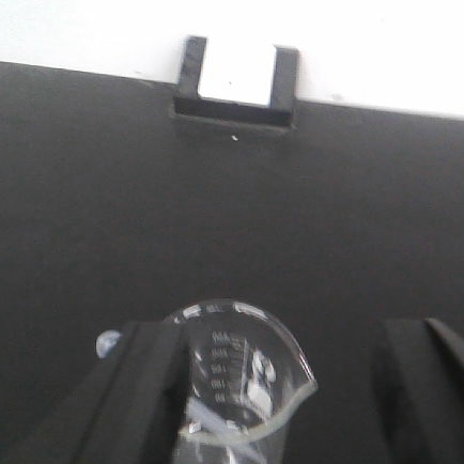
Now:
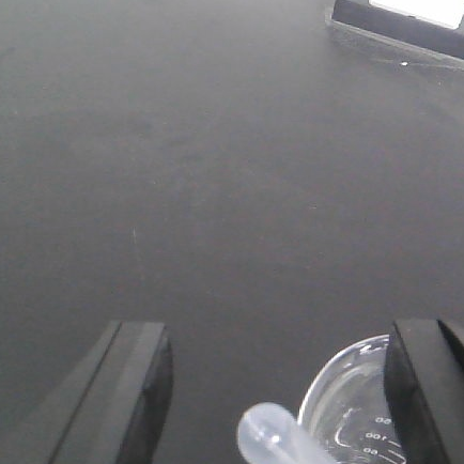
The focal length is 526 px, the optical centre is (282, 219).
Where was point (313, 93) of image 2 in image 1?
[166, 173]
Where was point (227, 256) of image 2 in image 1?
[112, 302]
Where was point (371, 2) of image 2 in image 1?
[201, 97]
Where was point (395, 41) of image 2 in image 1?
[225, 122]
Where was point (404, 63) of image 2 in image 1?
[235, 138]
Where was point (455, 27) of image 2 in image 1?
[267, 105]
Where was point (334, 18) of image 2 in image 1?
[176, 112]
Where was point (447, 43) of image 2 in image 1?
[263, 118]
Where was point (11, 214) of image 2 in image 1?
out of view
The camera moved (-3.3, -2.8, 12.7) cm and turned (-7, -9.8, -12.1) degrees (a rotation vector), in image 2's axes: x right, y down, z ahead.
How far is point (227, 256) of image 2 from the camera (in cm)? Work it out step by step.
Same point in image 1: (112, 302)
Lens distortion: small
With the camera's turn undone = (112, 302) rotated by (7, 9.8, 12.1) degrees = (201, 209)
Shift in y = 209 - 256 = -47 px
Pixels from centre = 209 - 219 = -10 px
Depth = (focal length * move down - pixels from centre * move ahead) / shift = (526 * (-2.8) - (-10) * 12.7) / (-47) = (-1472.8 - (-127)) / (-47) = -1345.8 / (-47) = 28.6 cm
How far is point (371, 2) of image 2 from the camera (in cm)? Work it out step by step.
Same point in image 1: (201, 97)
Lens distortion: small
With the camera's turn undone = (201, 97) rotated by (7, 9.8, 12.1) degrees = (325, 23)
Shift in x = 325 - 371 = -46 px
Pixels from centre = 325 - 282 = 43 px
Depth = (focal length * move right - pixels from centre * move ahead) / shift = (526 * (-3.3) - 43 * 12.7) / (-46) = (-1735.8 - 546.1) / (-46) = -2281.9 / (-46) = 49.6 cm
